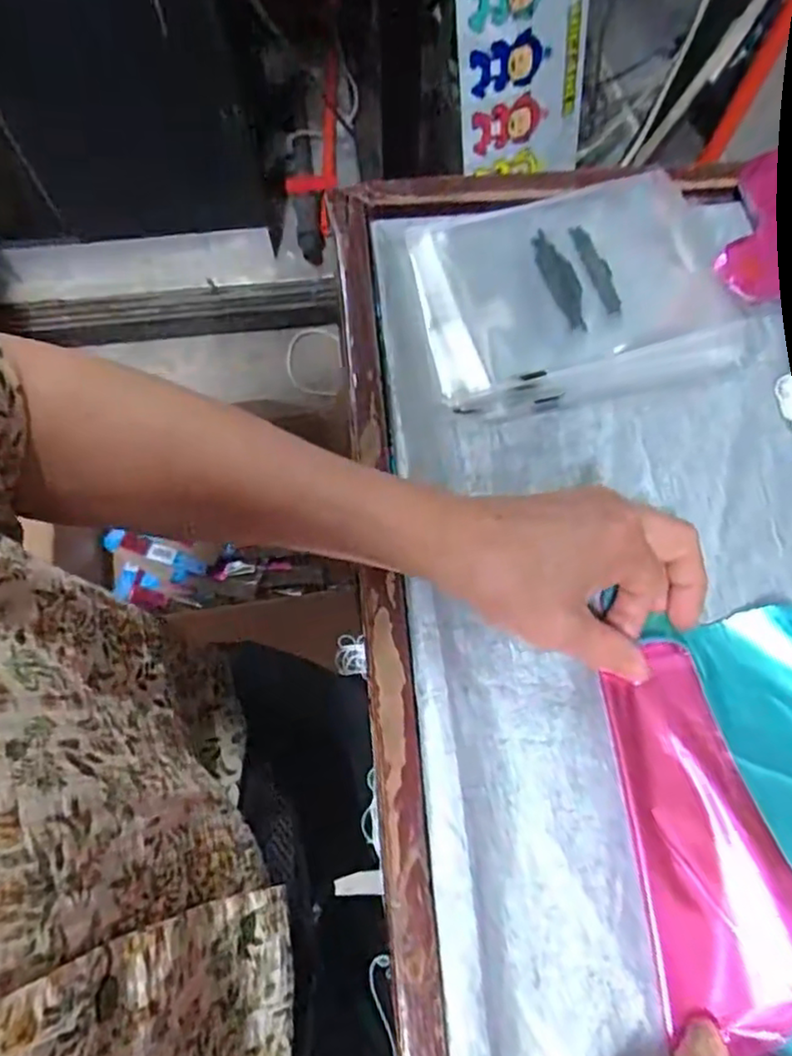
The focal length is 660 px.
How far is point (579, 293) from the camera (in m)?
0.409
